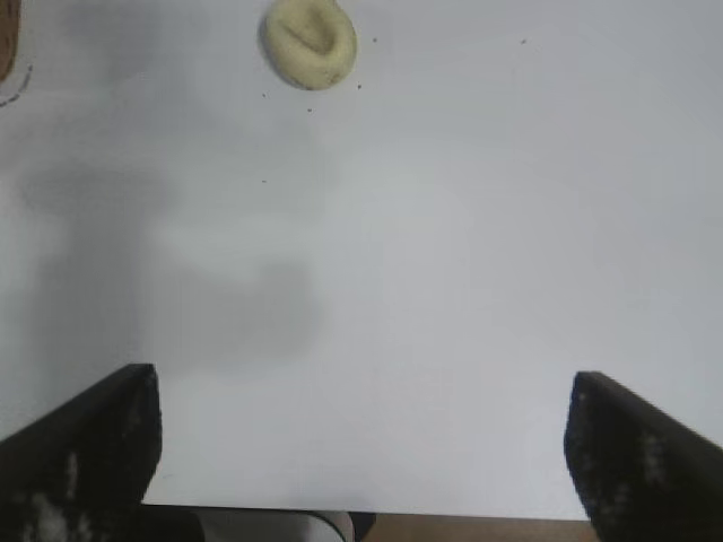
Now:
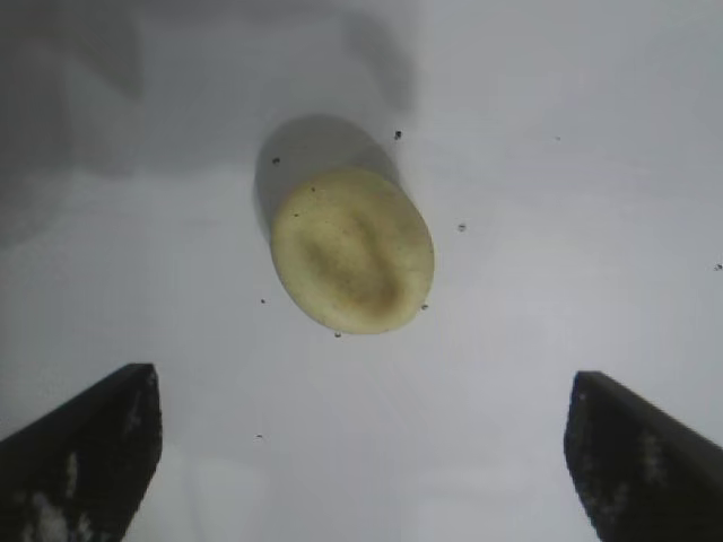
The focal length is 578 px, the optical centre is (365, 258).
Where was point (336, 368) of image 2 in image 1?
[311, 113]
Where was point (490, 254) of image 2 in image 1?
[392, 33]
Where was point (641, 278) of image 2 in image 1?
[480, 36]
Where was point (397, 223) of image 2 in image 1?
out of view
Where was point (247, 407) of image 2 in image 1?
[258, 144]
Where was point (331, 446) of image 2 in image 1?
[312, 165]
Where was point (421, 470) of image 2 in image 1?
[372, 174]
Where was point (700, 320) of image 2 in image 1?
[521, 56]
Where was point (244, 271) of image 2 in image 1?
[253, 60]
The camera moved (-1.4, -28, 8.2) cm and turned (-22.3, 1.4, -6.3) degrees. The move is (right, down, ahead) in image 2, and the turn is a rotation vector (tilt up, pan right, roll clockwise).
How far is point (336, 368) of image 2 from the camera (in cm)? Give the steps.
Same point in image 1: (311, 113)
Lens distortion: small
Corrected for the turn = (311, 113) rotated by (22.3, -1.4, 6.3) degrees = (318, -176)
Parallax in y = -176 - 368 = -544 px
Pixels from centre = -176 - 258 = -434 px
Depth = (focal length * move down - pixels from centre * move ahead) / parallax = (578 * (-28) - (-434) * 8.2) / (-544) = (-16184 - (-3558.8)) / (-544) = -12625.2 / (-544) = 23.2 cm
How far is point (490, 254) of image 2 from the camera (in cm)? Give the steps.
Same point in image 1: (392, 33)
Lens distortion: small
Corrected for the turn = (392, 33) rotated by (22.3, -1.4, 6.3) degrees = (430, -285)
Parallax in y = -285 - 254 = -539 px
Pixels from centre = -285 - 258 = -543 px
Depth = (focal length * move down - pixels from centre * move ahead) / parallax = (578 * (-28) - (-543) * 8.2) / (-539) = (-16184 - (-4452.6)) / (-539) = -11731.4 / (-539) = 21.8 cm
